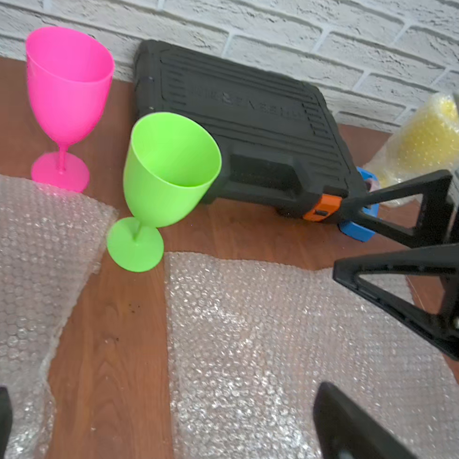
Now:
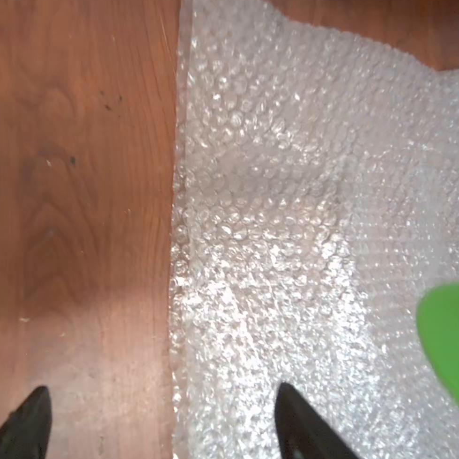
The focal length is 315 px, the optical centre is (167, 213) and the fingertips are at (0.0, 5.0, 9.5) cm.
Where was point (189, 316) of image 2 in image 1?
[183, 426]
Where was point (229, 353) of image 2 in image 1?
[210, 452]
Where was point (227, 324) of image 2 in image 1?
[207, 432]
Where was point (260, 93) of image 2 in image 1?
[208, 296]
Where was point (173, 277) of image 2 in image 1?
[172, 402]
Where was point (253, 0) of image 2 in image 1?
[198, 254]
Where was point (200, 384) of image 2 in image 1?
out of view
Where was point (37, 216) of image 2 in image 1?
[100, 369]
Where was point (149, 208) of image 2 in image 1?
[156, 362]
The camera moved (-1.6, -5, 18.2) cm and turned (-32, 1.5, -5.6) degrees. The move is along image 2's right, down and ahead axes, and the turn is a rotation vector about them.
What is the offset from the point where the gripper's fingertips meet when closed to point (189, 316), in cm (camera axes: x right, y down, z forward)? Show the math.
In image 1: (183, 426)
Lens distortion: small, but non-square pixels can throw off triangulation
Depth by eye ≈ 17.5 cm
Right of the camera ≈ 1.2 cm
Down from the camera ≈ 5.4 cm
From the fingertips = (right, down, depth) - fingertips = (1.2, 5.4, 17.5) - (0.0, 5.0, 9.5) = (1.2, 0.4, 8.0) cm
Between the fingers? no
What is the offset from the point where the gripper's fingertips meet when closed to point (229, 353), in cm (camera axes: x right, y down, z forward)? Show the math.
In image 1: (210, 452)
Lens distortion: small, but non-square pixels can throw off triangulation
Depth by eye ≈ 18.3 cm
Right of the camera ≈ 3.6 cm
Down from the camera ≈ 7.6 cm
From the fingertips = (right, down, depth) - fingertips = (3.6, 7.6, 18.3) - (0.0, 5.0, 9.5) = (3.6, 2.6, 8.8) cm
Between the fingers? no
